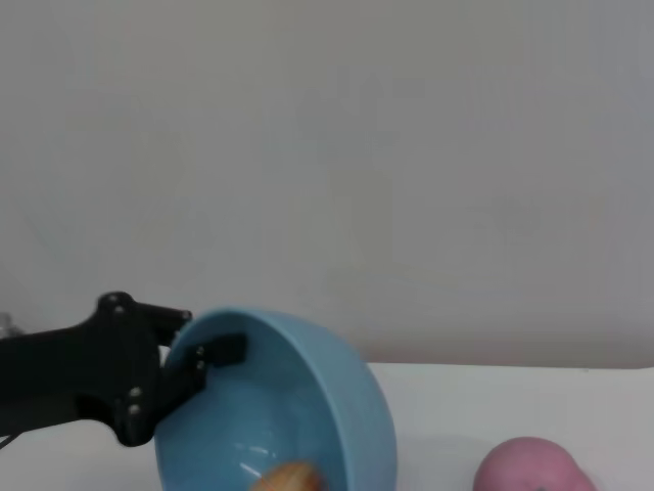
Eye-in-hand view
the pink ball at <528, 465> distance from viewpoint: 32.1 cm
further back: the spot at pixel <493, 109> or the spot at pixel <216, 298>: the spot at pixel <216, 298>
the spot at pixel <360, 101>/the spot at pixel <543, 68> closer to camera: the spot at pixel <543, 68>
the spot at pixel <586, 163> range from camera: 41.3 cm
